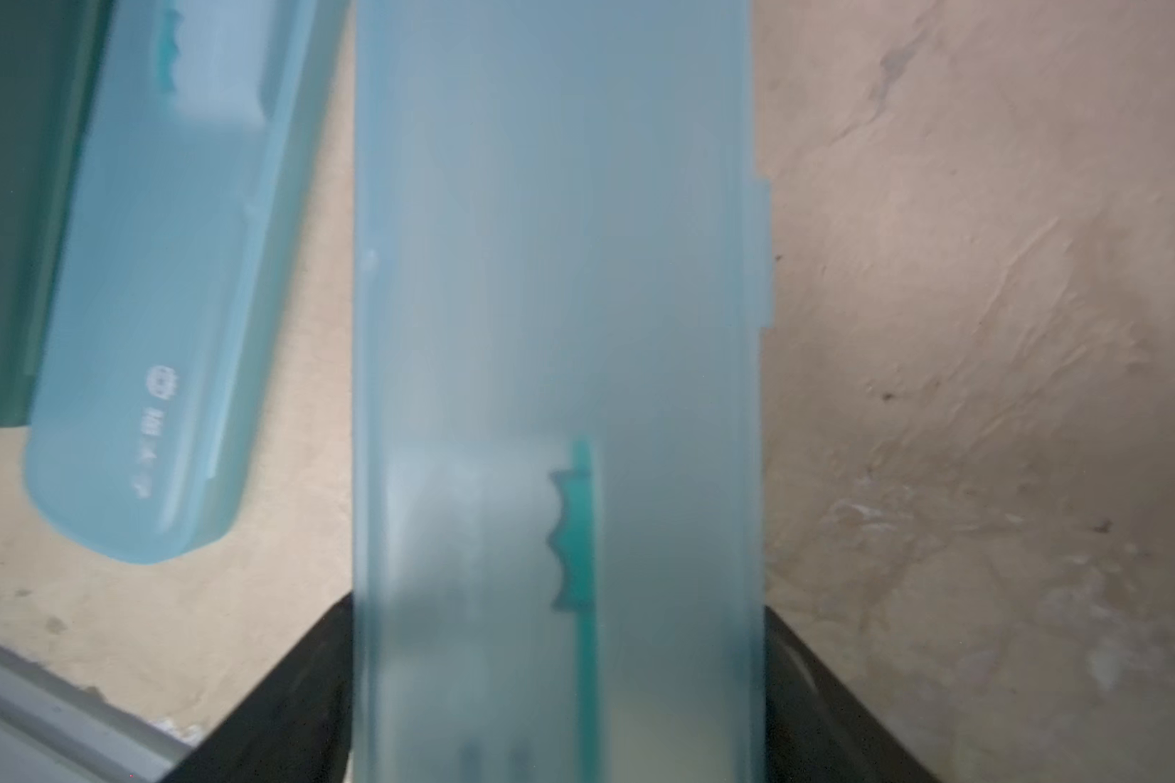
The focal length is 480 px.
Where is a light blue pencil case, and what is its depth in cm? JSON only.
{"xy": [226, 21], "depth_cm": 14.8}
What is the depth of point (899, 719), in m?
0.12
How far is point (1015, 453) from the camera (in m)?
0.11
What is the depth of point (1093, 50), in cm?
11.4
